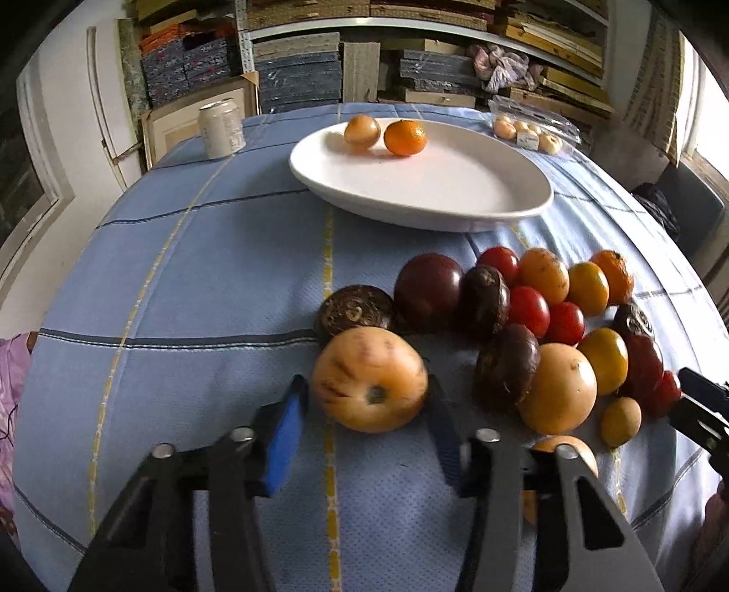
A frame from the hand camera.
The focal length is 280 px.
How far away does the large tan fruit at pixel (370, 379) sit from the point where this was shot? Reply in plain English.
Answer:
9.8 centimetres from the camera.
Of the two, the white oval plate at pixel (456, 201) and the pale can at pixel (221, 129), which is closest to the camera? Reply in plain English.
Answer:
The closer one is the white oval plate.
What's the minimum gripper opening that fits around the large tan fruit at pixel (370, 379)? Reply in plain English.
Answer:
Somewhere near 4.5 centimetres.
